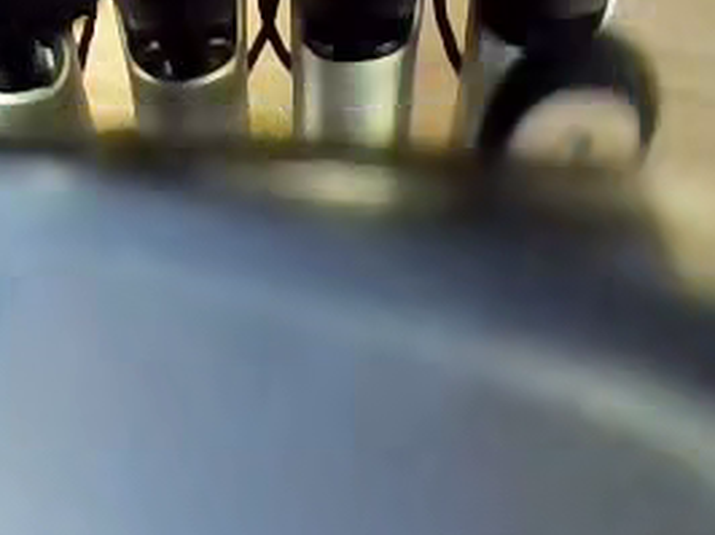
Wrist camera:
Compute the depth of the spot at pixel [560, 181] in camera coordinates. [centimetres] Close to 12.3 cm.
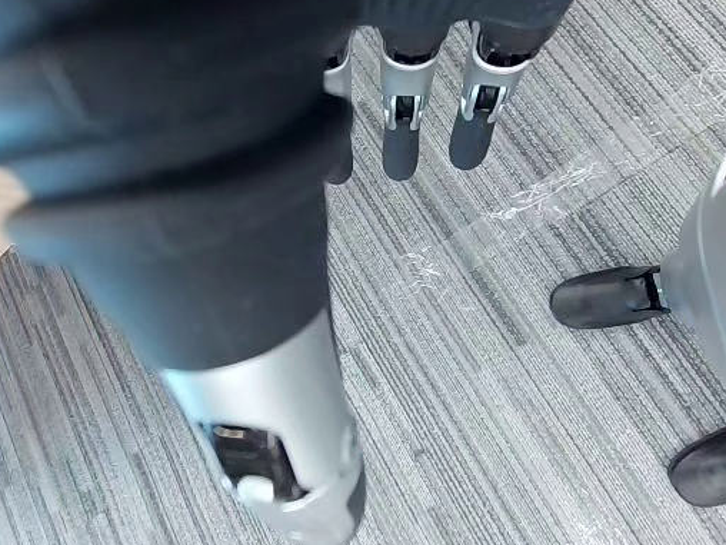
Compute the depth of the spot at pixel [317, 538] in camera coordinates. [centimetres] Close to 7.8 cm.
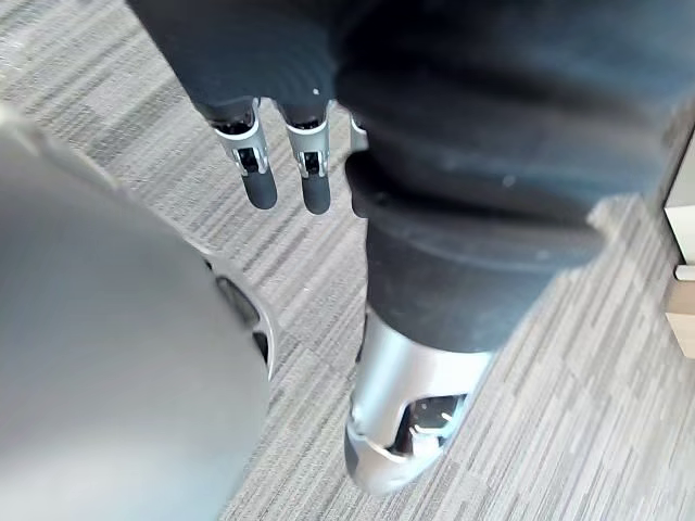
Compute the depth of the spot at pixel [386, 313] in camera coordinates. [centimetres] Close to 6.7 cm.
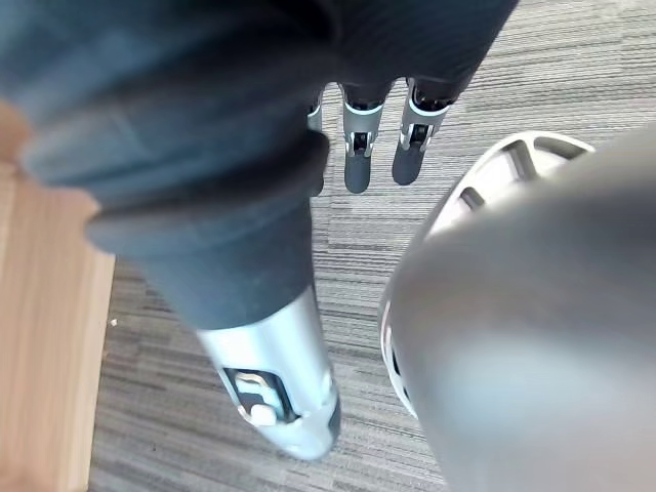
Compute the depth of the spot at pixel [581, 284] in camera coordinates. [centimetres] Close to 6.2 cm.
